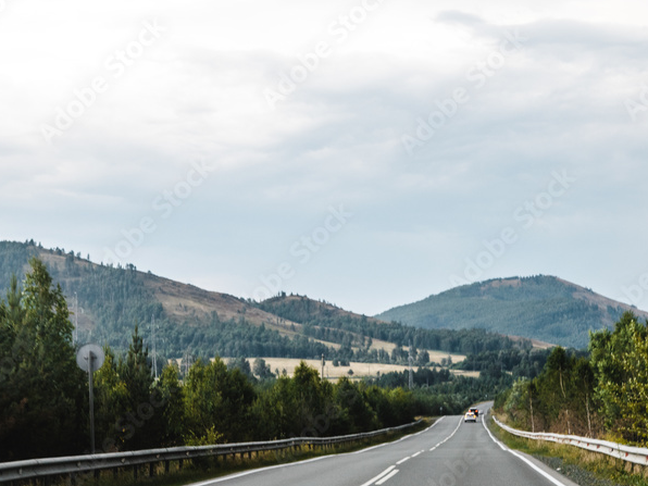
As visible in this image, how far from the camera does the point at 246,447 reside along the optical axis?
26.5 meters

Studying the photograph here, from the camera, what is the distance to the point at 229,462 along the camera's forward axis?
85.2 ft

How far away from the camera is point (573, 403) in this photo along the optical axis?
72.2m

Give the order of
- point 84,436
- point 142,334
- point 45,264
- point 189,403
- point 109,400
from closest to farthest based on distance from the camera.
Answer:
point 84,436
point 109,400
point 142,334
point 189,403
point 45,264

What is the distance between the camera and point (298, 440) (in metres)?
37.4

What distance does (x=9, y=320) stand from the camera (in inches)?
948

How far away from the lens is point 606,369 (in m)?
74.5

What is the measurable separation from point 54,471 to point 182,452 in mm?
6761

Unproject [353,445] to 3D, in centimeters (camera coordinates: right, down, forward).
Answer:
(196, 1317, 5302)

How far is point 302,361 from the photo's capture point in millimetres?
78947

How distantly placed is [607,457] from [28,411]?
621 inches

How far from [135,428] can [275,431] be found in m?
30.8

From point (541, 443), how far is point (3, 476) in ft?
105

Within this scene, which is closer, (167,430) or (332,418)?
(167,430)

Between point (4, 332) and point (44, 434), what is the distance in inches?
115

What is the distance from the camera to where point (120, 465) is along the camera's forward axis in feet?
56.8

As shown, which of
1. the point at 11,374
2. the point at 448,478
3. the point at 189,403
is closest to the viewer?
the point at 448,478

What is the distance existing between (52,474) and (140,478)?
12.7 feet

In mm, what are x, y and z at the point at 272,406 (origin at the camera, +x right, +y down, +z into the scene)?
(-4061, 12963, 65272)

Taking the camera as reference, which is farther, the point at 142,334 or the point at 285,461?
the point at 142,334

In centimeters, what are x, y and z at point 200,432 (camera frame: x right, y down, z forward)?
(-766, 1183, 5167)

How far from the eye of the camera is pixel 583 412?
7156cm

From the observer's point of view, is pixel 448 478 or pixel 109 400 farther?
pixel 109 400
